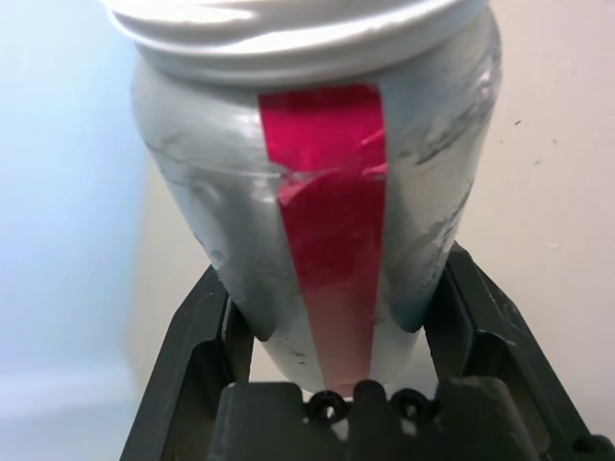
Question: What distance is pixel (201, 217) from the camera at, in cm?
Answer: approximately 6 cm

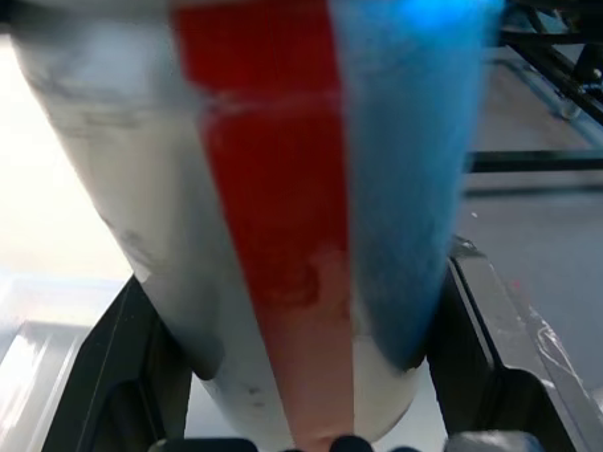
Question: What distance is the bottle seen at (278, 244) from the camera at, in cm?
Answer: approximately 6 cm

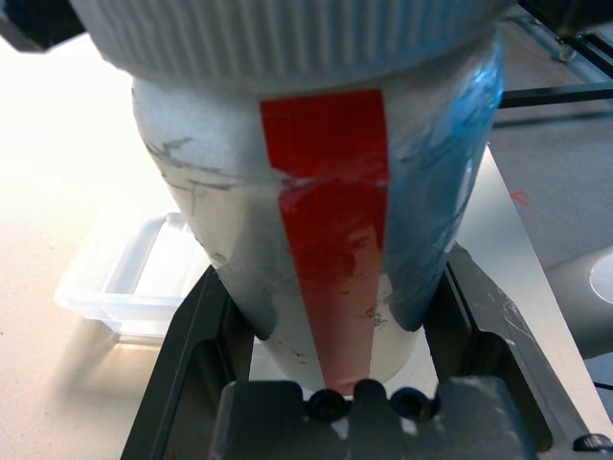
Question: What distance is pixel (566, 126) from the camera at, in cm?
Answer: approximately 122 cm

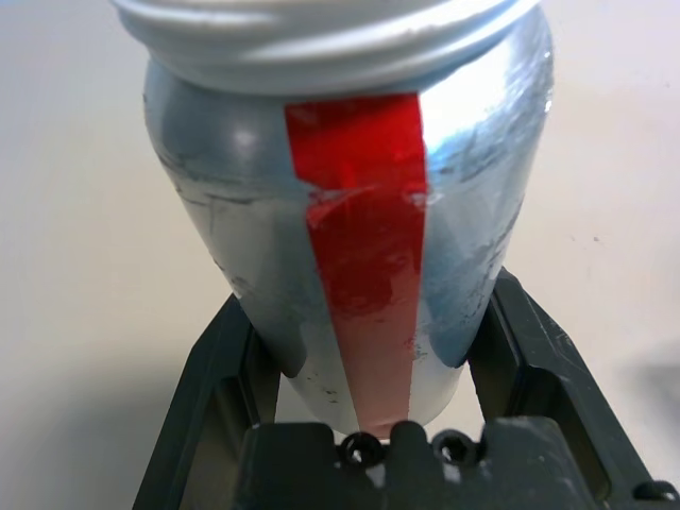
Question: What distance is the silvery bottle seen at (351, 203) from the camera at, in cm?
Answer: approximately 5 cm

